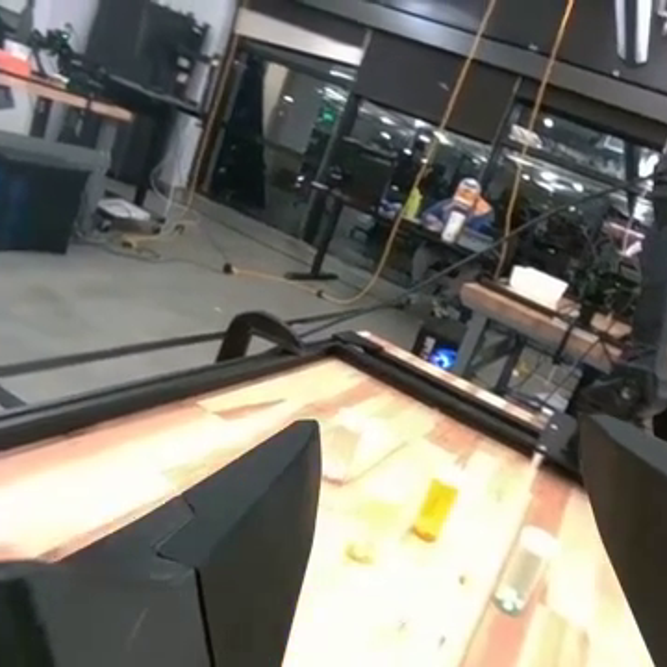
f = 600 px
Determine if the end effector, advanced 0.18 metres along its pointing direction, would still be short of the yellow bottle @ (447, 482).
yes
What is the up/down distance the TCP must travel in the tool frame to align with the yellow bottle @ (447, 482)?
down 0.223 metres
